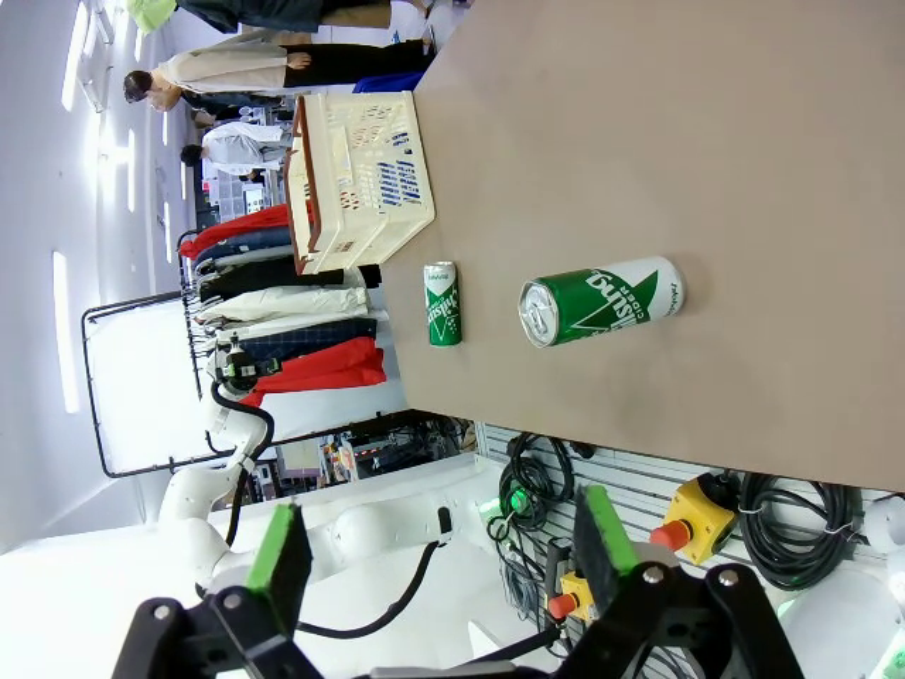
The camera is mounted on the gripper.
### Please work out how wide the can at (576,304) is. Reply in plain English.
My estimate is 4.7 centimetres.

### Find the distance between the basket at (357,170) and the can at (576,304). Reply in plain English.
Straight line: 57.8 centimetres.

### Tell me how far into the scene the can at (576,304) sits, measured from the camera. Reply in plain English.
Its depth is about 34.9 centimetres.

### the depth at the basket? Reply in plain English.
Depth: 80.0 centimetres.

